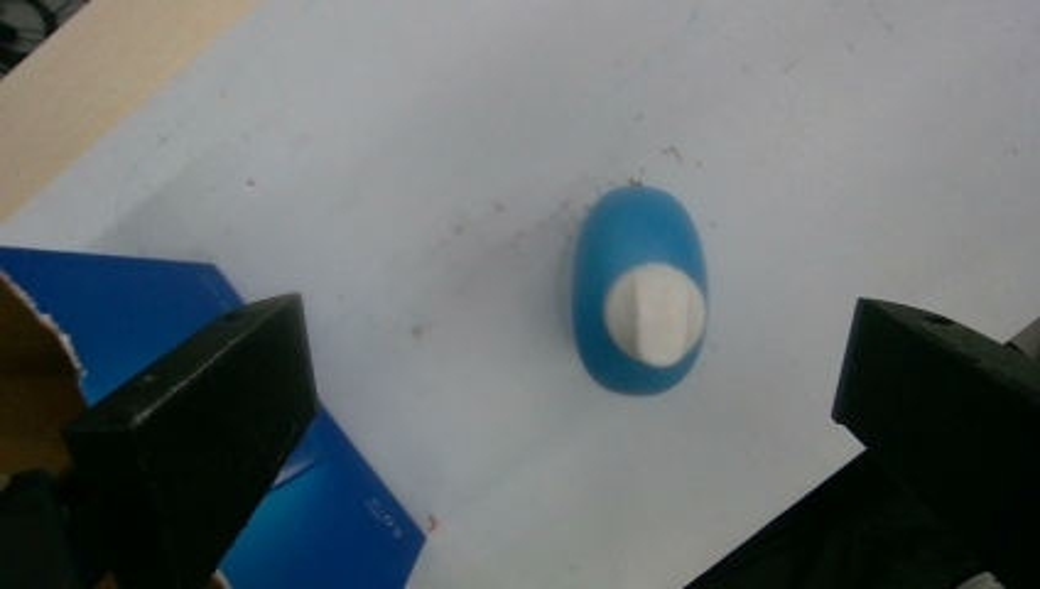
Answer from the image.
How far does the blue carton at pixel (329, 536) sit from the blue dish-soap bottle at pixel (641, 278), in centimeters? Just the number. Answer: 22.7
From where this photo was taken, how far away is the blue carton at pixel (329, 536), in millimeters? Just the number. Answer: 288
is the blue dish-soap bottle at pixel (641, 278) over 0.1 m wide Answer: No
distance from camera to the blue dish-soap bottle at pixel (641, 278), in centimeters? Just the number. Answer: 17.7
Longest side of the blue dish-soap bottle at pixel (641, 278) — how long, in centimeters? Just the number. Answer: 8.2
